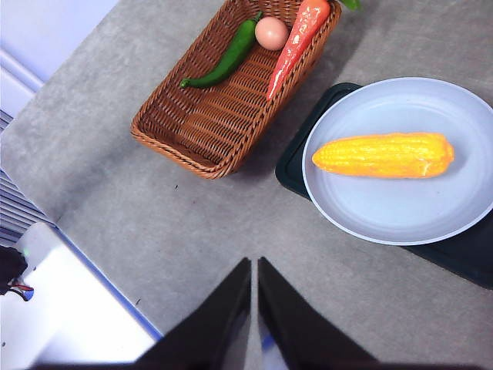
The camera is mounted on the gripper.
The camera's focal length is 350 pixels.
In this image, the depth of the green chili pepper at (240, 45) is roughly 20.5 in.
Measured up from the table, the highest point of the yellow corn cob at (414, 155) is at 2.2 in.
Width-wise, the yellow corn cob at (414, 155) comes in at 1.7 in.
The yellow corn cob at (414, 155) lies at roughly 13.0 in from the camera.
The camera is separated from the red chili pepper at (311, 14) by 17.1 in.
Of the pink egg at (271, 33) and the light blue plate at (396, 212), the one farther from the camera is the pink egg.
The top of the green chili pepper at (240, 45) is 1.7 in above the table.
